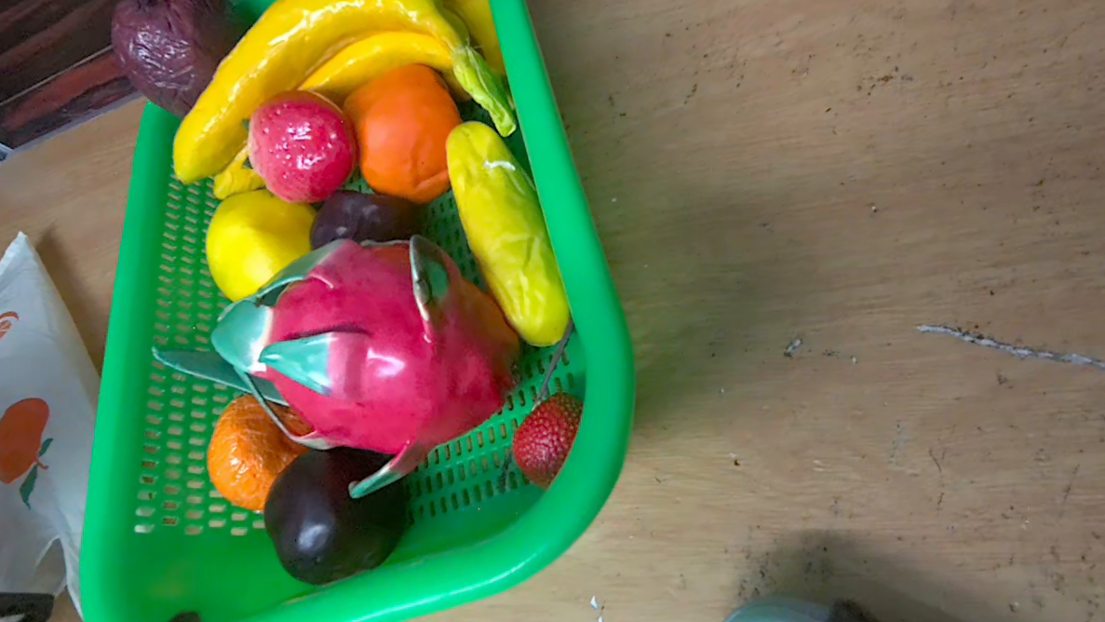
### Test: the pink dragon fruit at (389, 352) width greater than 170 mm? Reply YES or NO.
NO

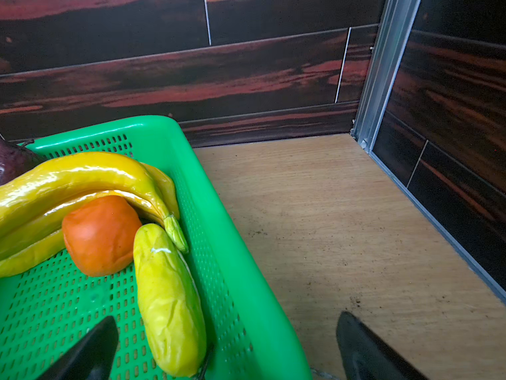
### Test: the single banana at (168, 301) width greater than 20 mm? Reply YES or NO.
YES

